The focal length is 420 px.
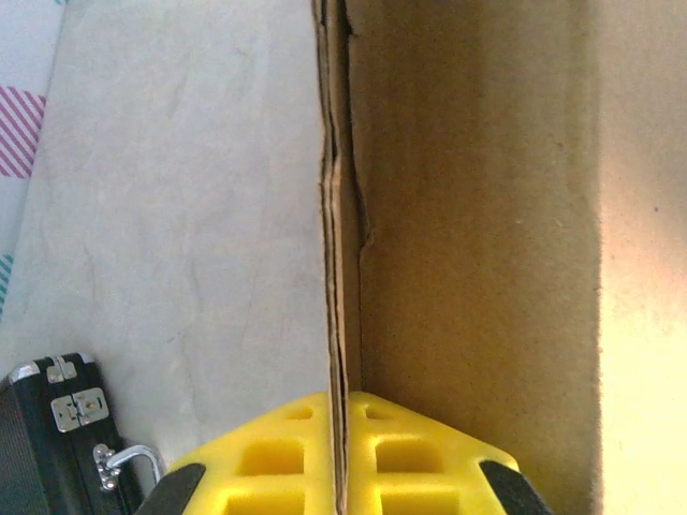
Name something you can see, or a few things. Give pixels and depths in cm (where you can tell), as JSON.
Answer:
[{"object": "case", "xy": [54, 451], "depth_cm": 31.7}, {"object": "box", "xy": [472, 215]}]

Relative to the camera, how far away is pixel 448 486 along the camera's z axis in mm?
60

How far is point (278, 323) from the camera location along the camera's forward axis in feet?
0.942

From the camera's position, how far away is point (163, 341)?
34.2 cm

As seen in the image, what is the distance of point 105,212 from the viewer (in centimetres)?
37.7

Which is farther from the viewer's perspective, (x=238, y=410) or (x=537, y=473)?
(x=238, y=410)

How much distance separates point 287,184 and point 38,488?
0.967ft

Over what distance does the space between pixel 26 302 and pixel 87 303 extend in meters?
0.111

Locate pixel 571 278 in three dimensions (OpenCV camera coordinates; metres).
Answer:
(0.035, 0.003, 0.063)

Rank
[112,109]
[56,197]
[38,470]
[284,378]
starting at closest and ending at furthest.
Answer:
[284,378]
[38,470]
[112,109]
[56,197]

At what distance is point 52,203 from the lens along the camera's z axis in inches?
16.45

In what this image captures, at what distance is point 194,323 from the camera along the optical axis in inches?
12.80

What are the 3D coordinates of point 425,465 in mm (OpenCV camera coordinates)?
(15, 35, 71)

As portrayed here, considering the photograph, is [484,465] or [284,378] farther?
[284,378]

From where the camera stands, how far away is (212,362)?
12.47 inches

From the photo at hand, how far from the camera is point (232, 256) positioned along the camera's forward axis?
306 mm

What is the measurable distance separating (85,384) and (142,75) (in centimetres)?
26.8

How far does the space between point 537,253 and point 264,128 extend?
25.5 cm
